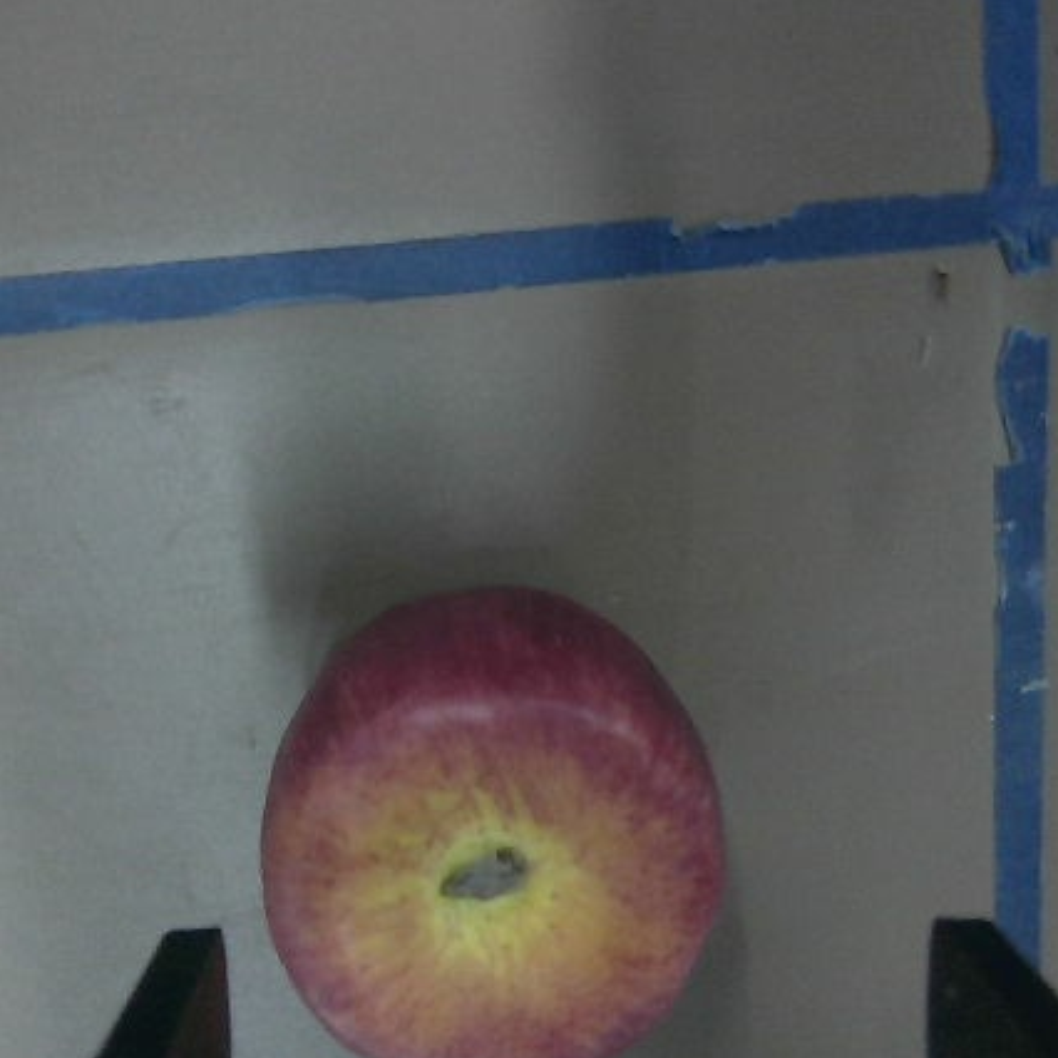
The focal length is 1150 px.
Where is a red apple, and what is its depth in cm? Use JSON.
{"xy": [492, 848], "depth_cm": 16.5}
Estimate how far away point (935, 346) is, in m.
0.211
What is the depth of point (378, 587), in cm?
21.7
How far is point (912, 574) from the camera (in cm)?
22.0
